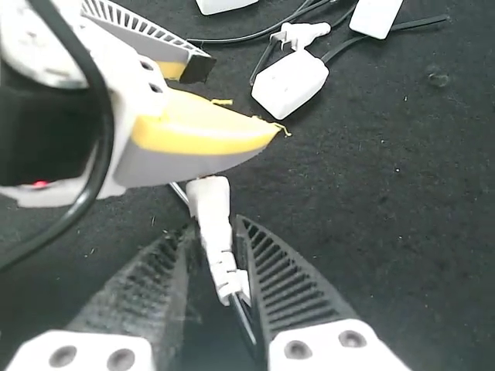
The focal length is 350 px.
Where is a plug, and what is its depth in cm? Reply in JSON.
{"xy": [289, 83], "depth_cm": 22.4}
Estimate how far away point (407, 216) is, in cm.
21.3
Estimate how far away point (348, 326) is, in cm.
7.8
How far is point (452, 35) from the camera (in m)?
0.291
